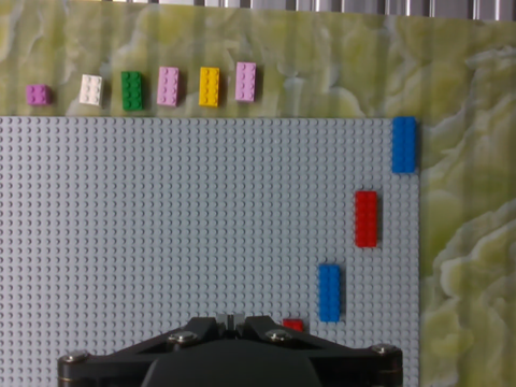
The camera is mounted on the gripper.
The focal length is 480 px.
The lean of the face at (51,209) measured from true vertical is 88 deg.
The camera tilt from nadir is 3 deg.
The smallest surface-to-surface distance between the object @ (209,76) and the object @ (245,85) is 0.015 m.
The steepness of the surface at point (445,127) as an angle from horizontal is 0 deg.
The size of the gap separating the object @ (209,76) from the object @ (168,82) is 0.018 m.
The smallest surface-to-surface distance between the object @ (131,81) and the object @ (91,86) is 0.017 m.
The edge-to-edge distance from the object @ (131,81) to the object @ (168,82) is 0.013 m.
